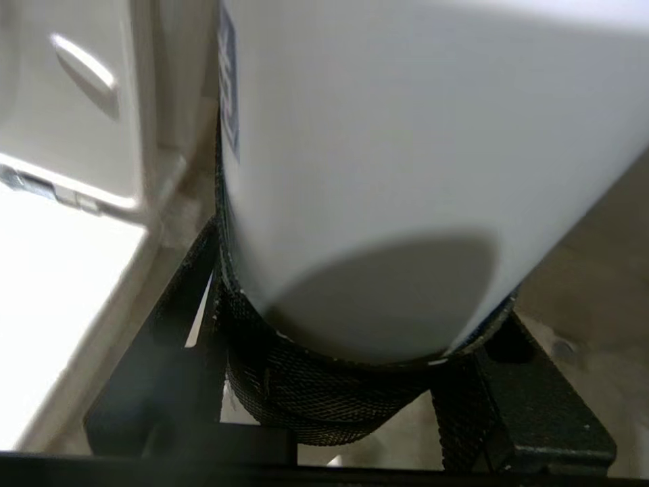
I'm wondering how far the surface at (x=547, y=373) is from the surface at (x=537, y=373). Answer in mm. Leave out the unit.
2
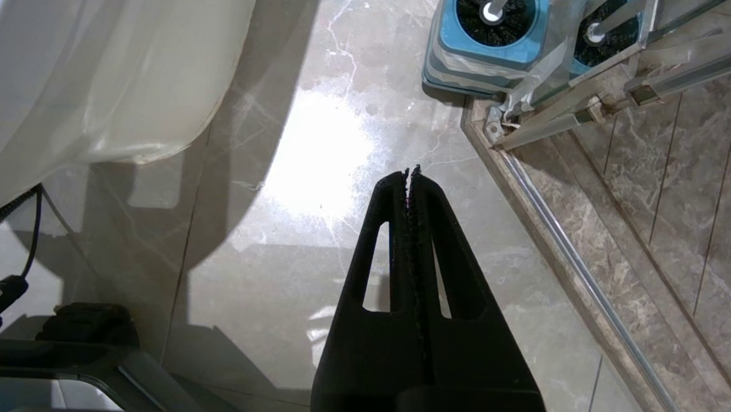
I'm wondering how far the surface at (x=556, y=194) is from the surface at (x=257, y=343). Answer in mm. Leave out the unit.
460
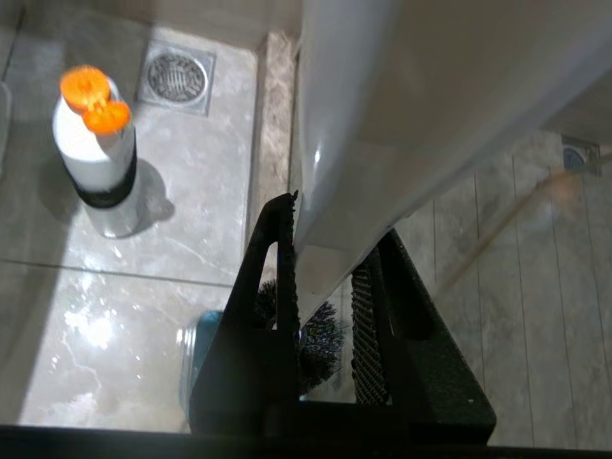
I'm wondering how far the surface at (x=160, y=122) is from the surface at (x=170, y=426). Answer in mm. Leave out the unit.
416
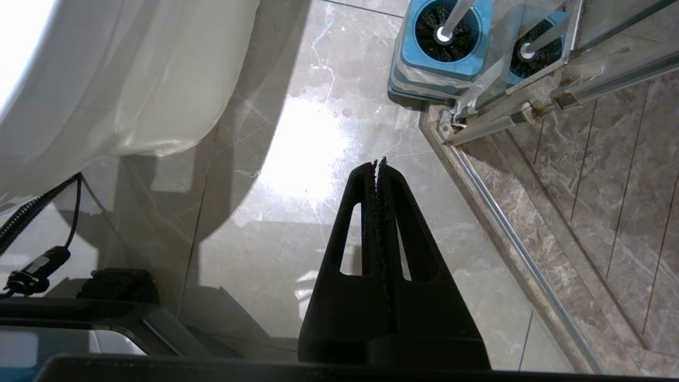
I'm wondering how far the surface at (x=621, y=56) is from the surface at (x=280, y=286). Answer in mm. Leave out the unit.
544
